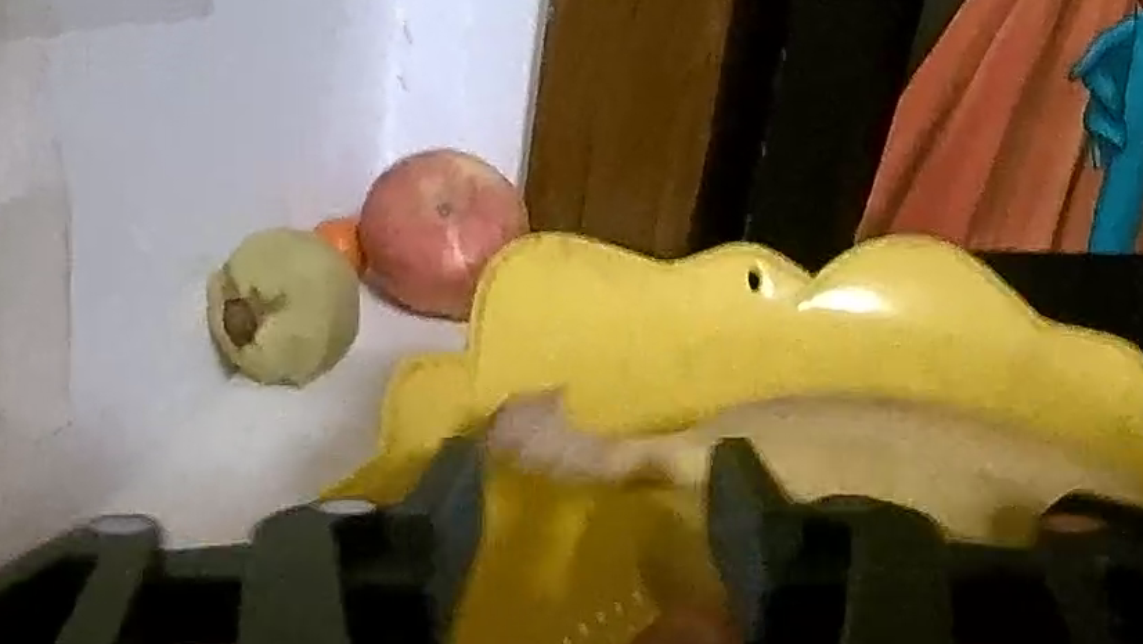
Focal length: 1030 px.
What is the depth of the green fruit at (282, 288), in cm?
35.2
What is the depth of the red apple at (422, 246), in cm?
39.9
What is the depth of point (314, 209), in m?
0.40
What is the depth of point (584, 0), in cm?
42.0
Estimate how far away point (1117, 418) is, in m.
0.23
